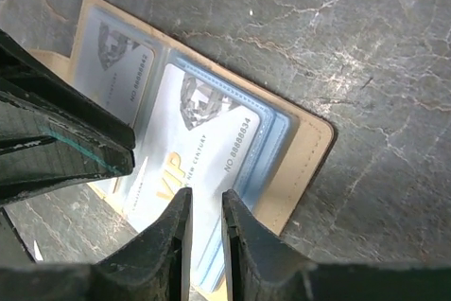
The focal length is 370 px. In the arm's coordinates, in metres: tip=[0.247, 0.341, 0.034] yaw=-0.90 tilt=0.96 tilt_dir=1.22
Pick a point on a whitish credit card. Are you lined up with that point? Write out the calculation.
Whitish credit card: at (114, 62)
Going straight down, the gripper lands at: (233, 189)
Error right in the picture ~ -0.079 m
Error up in the picture ~ 0.063 m
Picture right, in the arm's axes = (cos(yaw), sin(yaw)) = (cos(-0.90), sin(-0.90)) = (0.622, -0.783)
Picture up, in the arm's axes = (-sin(yaw), cos(yaw)) = (0.783, 0.622)
Move = error right * picture right + error up * picture up = -0.079 * (0.622, -0.783) + 0.063 * (0.783, 0.622) = (0.000, 0.101) m
New position = tip + move = (0.247, 0.341) + (0.000, 0.101) = (0.247, 0.442) m
Distance to move = sqrt(0.000**2 + 0.101**2) = 0.101 m
Lined up (within 0.02 m)? 0.101 >= 0.02, so no
